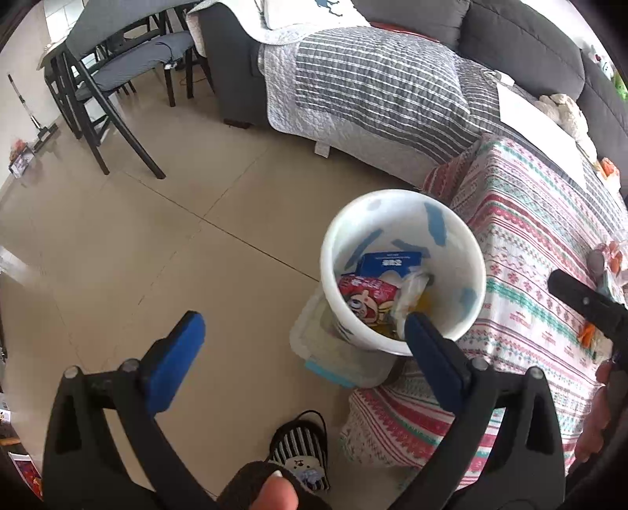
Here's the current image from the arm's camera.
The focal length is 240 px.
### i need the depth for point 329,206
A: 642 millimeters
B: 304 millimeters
A

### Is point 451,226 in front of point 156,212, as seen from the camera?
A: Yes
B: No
A

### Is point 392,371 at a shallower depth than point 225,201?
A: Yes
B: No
A

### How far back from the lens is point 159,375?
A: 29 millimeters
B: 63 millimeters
B

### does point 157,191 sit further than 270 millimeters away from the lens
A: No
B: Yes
B

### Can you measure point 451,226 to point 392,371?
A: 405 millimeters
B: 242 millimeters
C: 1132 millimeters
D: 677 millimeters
B

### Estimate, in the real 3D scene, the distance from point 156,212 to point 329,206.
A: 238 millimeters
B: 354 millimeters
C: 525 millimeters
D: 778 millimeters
C

